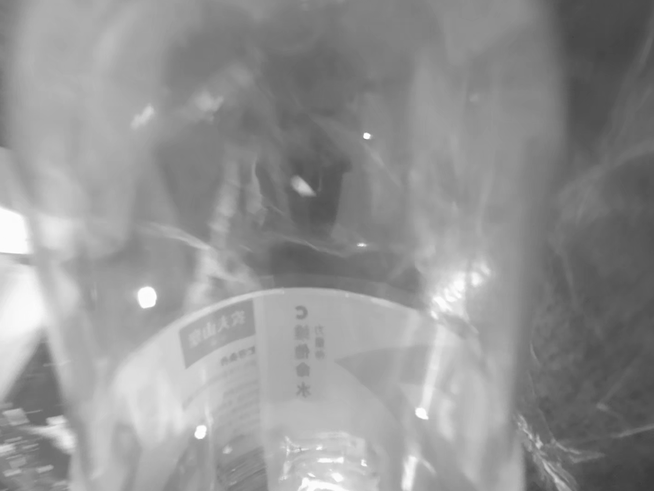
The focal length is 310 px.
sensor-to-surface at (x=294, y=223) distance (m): 0.126
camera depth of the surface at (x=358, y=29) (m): 0.110
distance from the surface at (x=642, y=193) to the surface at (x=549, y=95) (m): 0.043
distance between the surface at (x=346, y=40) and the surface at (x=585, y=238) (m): 0.106
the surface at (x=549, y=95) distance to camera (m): 0.111
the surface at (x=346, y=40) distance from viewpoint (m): 0.111
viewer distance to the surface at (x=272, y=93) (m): 0.117
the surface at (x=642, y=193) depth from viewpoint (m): 0.113
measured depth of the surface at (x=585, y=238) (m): 0.117
